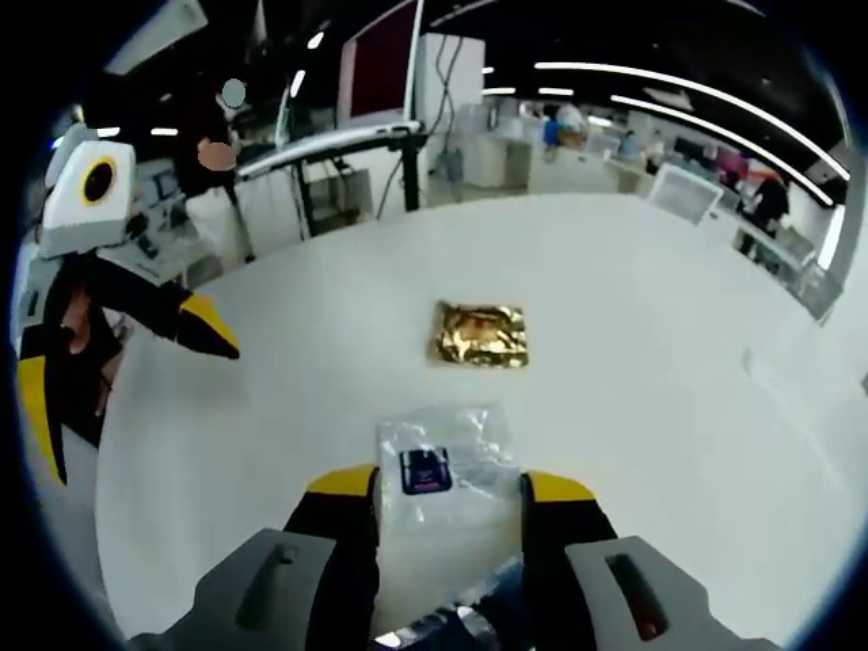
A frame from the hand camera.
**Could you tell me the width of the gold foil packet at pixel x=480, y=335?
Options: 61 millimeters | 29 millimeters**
61 millimeters

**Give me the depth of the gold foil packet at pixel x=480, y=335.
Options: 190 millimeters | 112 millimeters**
190 millimeters

